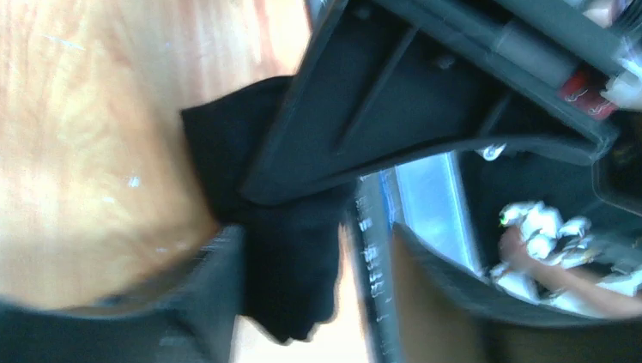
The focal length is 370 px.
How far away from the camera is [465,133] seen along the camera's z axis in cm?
11.6

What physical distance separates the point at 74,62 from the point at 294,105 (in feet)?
0.224

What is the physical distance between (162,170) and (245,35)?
0.097 m

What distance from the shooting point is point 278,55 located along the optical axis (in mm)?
221

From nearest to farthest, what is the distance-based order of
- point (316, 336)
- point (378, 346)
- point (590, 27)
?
point (590, 27) → point (316, 336) → point (378, 346)

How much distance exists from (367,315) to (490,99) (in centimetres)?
18.9

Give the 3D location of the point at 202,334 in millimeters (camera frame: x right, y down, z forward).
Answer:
(-27, 35, 84)

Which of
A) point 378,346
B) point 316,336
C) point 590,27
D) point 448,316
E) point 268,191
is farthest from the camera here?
point 378,346

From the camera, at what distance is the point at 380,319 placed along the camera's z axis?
0.901ft

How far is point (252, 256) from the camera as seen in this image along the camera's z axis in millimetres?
141

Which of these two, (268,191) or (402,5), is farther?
(268,191)

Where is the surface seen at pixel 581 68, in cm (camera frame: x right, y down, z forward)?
(7.6, -3.3, 10.7)

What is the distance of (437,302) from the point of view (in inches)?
3.39

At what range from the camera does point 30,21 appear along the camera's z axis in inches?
4.10

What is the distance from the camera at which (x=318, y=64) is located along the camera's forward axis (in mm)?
109

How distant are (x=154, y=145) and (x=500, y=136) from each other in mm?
116

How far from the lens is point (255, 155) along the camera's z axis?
12.9 cm

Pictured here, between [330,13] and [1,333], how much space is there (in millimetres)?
94

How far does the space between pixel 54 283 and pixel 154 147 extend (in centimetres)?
5.4

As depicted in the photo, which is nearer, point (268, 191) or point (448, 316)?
point (448, 316)

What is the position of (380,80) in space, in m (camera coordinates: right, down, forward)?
(0.018, -0.030, 0.109)

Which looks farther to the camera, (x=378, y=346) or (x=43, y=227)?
(x=378, y=346)

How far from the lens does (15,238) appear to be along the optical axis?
0.091 metres
